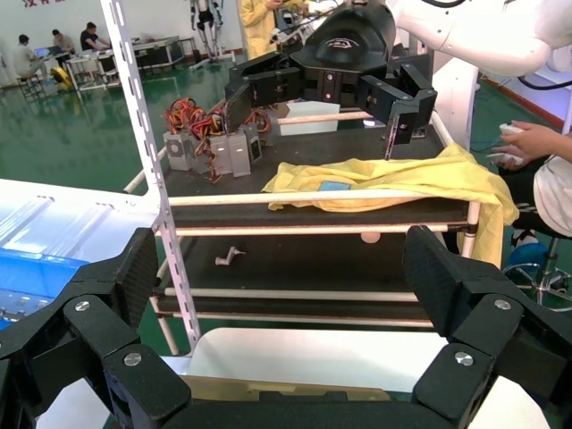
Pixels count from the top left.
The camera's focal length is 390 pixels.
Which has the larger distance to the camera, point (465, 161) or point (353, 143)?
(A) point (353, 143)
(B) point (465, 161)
A
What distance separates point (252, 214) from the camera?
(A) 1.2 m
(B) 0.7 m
A
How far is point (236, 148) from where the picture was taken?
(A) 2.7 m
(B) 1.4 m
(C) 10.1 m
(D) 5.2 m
B
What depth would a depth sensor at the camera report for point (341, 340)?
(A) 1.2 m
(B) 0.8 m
B
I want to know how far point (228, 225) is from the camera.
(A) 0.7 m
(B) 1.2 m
B
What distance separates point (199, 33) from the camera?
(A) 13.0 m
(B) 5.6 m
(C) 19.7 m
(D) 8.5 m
B
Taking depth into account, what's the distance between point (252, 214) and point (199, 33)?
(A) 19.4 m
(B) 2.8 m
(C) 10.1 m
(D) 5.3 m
D
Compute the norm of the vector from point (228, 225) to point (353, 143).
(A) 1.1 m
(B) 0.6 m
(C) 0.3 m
B
